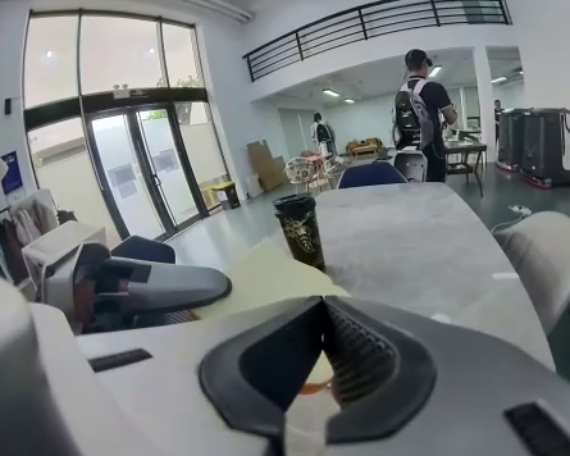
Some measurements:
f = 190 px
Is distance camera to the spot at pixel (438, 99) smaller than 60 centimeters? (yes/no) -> no
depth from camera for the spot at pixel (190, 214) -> 390.7 centimeters
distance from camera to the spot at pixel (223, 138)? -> 408.2 centimeters
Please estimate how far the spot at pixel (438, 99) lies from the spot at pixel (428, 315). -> 141.4 centimeters
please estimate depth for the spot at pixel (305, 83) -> 399.7 centimeters
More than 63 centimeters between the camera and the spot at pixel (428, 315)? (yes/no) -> no
